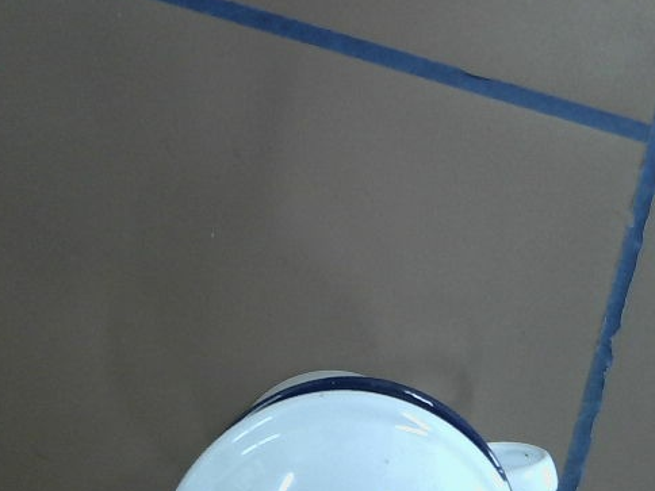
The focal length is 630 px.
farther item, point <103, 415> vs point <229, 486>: point <103, 415>
